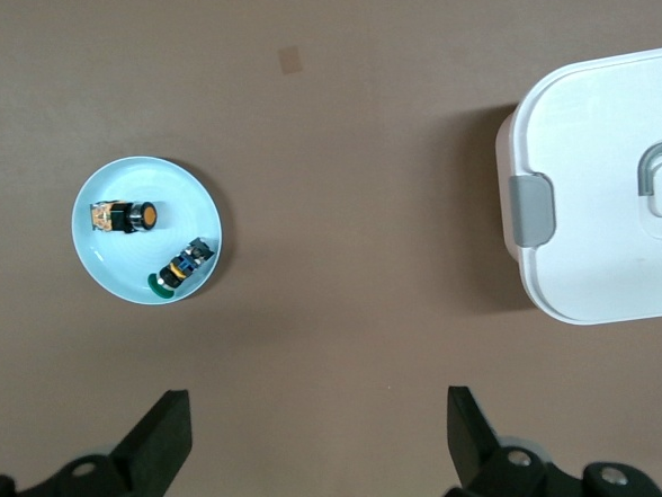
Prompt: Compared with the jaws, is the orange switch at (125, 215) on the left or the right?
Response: From what I can see, left.

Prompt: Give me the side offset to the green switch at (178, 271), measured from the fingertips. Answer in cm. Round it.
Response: Just about 19 cm to the left.

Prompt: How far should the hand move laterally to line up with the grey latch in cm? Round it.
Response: Probably 17 cm to the right.

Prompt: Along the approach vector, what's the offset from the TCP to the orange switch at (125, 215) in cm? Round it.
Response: About 36 cm.

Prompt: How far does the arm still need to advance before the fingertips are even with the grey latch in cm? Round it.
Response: 22 cm.

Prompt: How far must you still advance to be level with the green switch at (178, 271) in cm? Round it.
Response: Roughly 35 cm ahead of the tips.

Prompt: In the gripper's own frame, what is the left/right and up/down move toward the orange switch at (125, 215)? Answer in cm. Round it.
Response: Move 26 cm to the left and 5 cm up.

